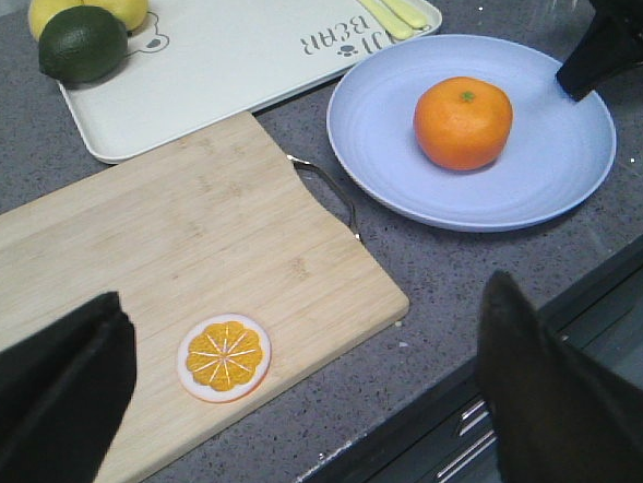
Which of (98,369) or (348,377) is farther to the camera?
(348,377)

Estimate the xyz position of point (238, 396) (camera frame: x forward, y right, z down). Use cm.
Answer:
(31.9, -4.9, 9.0)

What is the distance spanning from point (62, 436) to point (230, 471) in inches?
9.99

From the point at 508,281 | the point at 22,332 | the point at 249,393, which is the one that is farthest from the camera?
the point at 22,332

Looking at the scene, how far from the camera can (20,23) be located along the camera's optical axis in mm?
616

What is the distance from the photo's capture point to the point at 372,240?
1.321ft

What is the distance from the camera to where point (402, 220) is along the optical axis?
0.413m

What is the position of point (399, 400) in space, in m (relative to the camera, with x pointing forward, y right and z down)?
(0.330, 0.047, 0.096)

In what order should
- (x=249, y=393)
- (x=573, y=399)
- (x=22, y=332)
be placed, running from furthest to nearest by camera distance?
(x=22, y=332)
(x=249, y=393)
(x=573, y=399)

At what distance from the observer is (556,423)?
82 mm

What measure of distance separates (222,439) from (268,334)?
6.6 centimetres

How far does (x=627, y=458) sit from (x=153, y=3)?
670 mm

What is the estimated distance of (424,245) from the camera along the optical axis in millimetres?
398

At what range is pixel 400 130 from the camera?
1.528 ft

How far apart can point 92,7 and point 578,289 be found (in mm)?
490

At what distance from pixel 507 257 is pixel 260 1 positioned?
41.5cm

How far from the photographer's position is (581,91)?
0.443 m

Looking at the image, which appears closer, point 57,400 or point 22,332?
point 57,400

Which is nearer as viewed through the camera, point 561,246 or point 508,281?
point 508,281

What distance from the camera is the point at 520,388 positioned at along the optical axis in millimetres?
91

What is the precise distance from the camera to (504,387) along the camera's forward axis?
0.315 ft

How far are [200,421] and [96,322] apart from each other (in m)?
0.244

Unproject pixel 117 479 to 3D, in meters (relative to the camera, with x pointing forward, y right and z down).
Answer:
(0.301, -0.112, 0.130)
